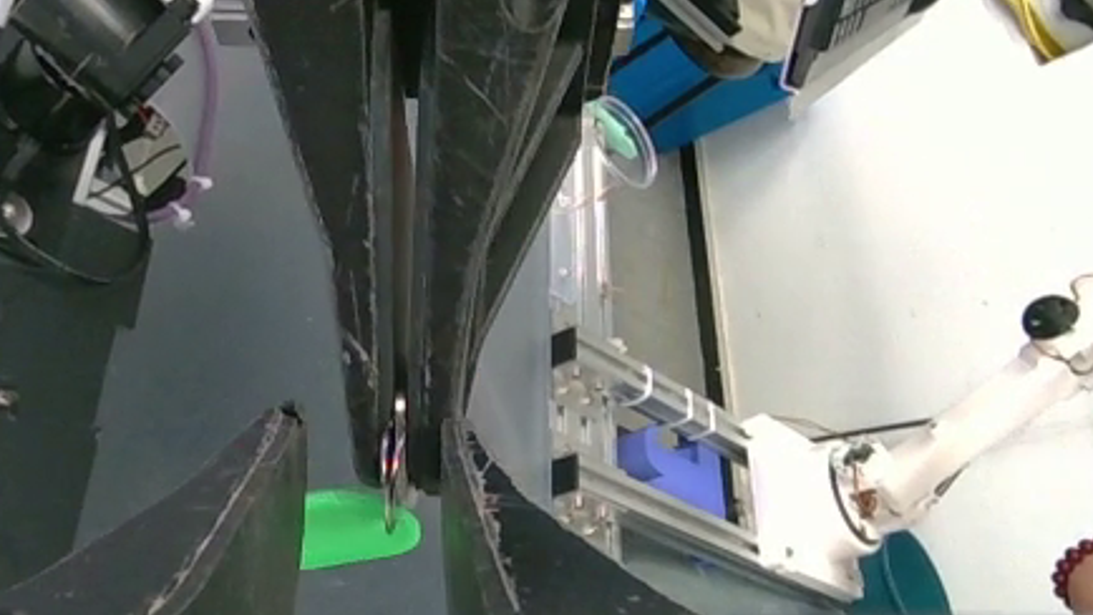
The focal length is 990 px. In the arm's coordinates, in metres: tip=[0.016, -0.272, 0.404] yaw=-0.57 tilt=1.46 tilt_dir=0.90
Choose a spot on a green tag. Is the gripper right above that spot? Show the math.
Green tag: pixel (346, 533)
Where the gripper would land: (365, 433)
Offset right in the picture: about 0.009 m
Offset up in the picture: about -0.010 m
Picture right, in the arm's axes = (cos(yaw), sin(yaw)) = (cos(-0.57), sin(-0.57)) = (0.842, -0.540)
Picture up, in the arm's axes = (-sin(yaw), cos(yaw)) = (0.540, 0.842)
Move = offset right * picture right + offset up * picture up = 0.009 * (0.842, -0.540) + (-0.010) * (0.540, 0.842) = (0.002, -0.013) m
New position = tip + move = (0.016, -0.272) + (0.002, -0.013) = (0.018, -0.285) m
Length of the move = sqrt(0.002^2 + (-0.013)^2) = 0.013 m
Lined up (within 0.02 m)? 0.013 < 0.02, so yes
